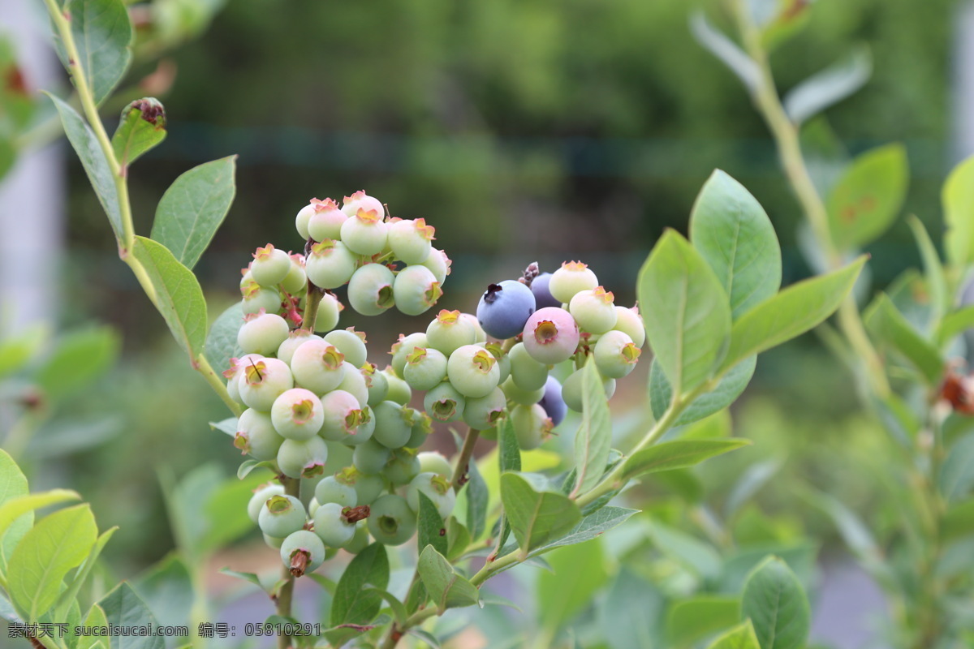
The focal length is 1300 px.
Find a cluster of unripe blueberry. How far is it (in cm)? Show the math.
Position in the image: (370, 401)
Edges: (235, 440), (607, 291)
Size in the image = √((607 − 235)² + (440 − 291)²) = 401 px
True size ≈ 8.7 cm
Distance from the camera = focal length × true size / size in the image = 1300 × 8.7 / 401 = 28.2 cm
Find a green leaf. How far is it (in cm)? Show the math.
Position in the image: (683, 311)
Edges: (667, 229), (696, 385)
Size in the image = √((696 − 667)² + (385 − 229)²) = 159 px
True size ≈ 3.1 cm
Distance from the camera = focal length × true size / size in the image = 1300 × 3.1 / 159 = 25.3 cm
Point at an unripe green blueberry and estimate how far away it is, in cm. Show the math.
Position in the image: (550, 335)
Edges: (550, 364), (551, 307)
Size in the image = √((551 − 550)² + (364 − 307)²) = 57 px
True size ≈ 1.2 cm
Distance from the camera = focal length × true size / size in the image = 1300 × 1.2 / 57 = 27.4 cm
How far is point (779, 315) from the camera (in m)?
0.25
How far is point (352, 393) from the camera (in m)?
0.28
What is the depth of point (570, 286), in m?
0.29
